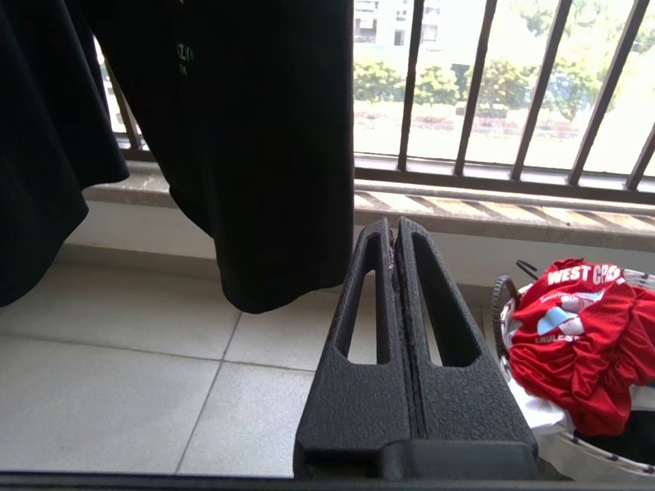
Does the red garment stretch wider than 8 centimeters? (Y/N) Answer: Y.
